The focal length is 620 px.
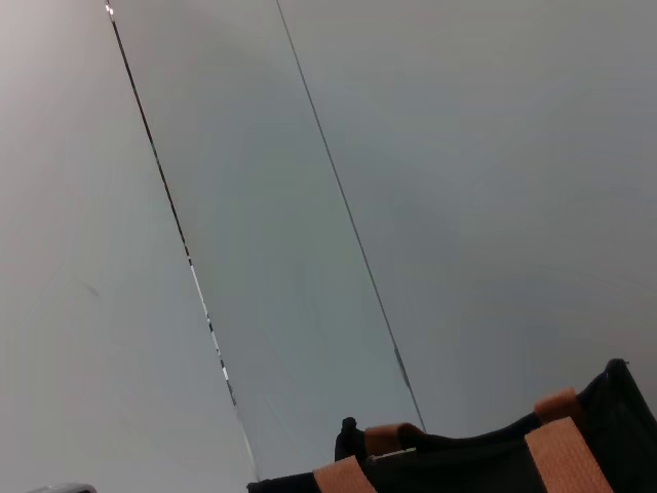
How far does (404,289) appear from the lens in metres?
0.72

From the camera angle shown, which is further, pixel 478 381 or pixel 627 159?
pixel 478 381

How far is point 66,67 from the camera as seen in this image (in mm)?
1032

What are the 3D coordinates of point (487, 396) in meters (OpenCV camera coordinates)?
(0.161, 0.158, 0.661)

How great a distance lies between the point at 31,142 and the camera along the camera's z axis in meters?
0.96

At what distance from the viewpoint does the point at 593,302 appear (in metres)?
0.56

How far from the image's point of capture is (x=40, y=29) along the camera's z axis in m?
1.02

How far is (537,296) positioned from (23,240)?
728mm

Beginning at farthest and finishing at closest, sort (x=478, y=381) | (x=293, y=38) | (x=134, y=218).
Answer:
(x=134, y=218), (x=293, y=38), (x=478, y=381)

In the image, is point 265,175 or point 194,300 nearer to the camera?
point 265,175

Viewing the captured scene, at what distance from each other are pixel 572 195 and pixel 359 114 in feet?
0.89

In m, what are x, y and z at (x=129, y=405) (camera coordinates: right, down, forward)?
(-0.310, 0.238, 0.946)

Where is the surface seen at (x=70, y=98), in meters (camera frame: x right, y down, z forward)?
(-0.431, -0.244, 1.022)

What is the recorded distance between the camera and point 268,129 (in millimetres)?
851

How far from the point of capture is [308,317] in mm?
849

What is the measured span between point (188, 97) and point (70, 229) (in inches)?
10.79

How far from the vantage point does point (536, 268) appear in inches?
23.57

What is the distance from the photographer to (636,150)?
51.6 centimetres

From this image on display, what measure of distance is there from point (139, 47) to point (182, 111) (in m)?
0.16

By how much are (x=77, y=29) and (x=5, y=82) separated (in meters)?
0.17

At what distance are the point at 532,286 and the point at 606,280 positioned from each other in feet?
0.23

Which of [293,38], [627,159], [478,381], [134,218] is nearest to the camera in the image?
[627,159]

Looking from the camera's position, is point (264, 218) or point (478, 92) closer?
point (478, 92)
